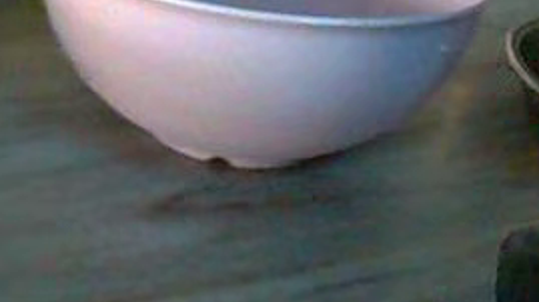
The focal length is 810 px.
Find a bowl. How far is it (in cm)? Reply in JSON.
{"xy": [263, 29], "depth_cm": 18.7}
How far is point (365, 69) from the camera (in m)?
0.200
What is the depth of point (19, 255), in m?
0.202
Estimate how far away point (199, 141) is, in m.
0.230
